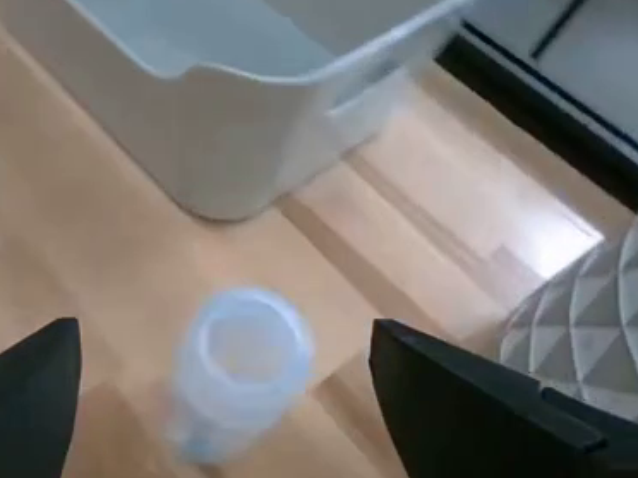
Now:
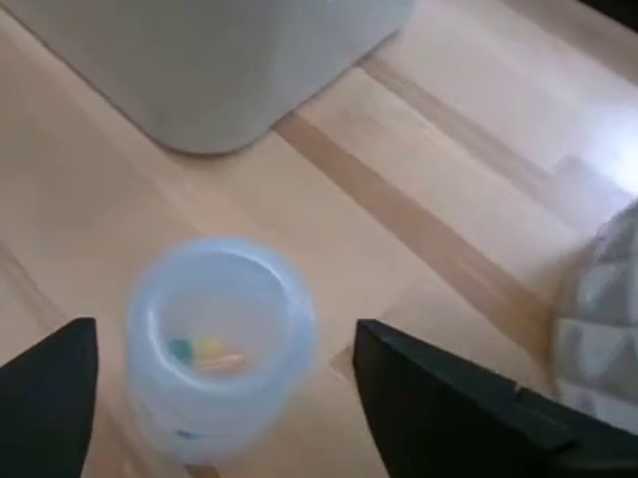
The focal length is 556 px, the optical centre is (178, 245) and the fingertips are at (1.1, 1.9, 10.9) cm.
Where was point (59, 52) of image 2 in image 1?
[105, 127]
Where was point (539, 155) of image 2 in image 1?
[476, 242]
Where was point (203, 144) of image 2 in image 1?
[219, 212]
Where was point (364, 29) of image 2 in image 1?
[352, 132]
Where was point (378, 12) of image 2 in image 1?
[364, 119]
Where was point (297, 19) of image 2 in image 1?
[304, 131]
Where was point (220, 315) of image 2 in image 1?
[242, 343]
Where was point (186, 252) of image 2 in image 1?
[225, 295]
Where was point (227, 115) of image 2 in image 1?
[240, 193]
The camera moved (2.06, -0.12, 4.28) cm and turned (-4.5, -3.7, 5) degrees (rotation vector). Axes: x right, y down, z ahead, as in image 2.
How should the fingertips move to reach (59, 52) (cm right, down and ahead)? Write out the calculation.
Match in image 1: (105, 127)
Lens distortion: small
With the camera's turn undone = (105, 127) rotated by (4.5, 3.7, -5) degrees = (128, 87)
Disparity in x = 128 − 59 = 69 px
Pixels from centre = 128 − 178 = -50 px
Depth = (focal length × move right − pixels from centre × move ahead) ÷ disparity = (556 × 2.06 − (-50) × 4.28) ÷ 69 = (1145.36 − (-214)) ÷ 69 = 1359.36 ÷ 69 = 19.7 cm
Right of the camera = (x − centre x) × depth ÷ focal length = (59 − 178) × 19.7 ÷ 556 = -4.2 cm
Down from the camera = (y − centre y) × depth ÷ focal length = (52 − 245) × 19.7 ÷ 556 = -6.8 cm
From the fingertips = (right, down, depth) − fingertips = (-4.2, -6.8, 19.7) − (1.1, 1.9, 10.9) = (-5.3, -8.7, 8.8) cm
Would the fingertips close on that exact spot? no
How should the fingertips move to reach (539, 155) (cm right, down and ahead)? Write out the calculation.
Match in image 1: (476, 242)
Lens distortion: small
With the camera's turn undone = (476, 242) rotated by (4.5, 3.7, -5) degrees = (522, 169)
Disparity in x = 522 − 539 = -17 px
Pixels from centre = 522 − 178 = 344 px
Depth = (focal length × move right − pixels from centre × move ahead) ÷ disparity = (556 × 2.06 − 344 × 4.28) ÷ (-17) = (1145.36 − 1472.32) ÷ (-17) = -326.96 ÷ (-17) = 19.2 cm
Right of the camera ≈ 12.7 cm
Down from the camera ≈ -3.2 cm
From the fingertips = (right, down, depth) − fingertips = (12.7, -3.2, 19.2) − (1.1, 1.9, 10.9) = (11.6, -5.1, 8.3) cm
Would the fingertips close on that exact spot? no
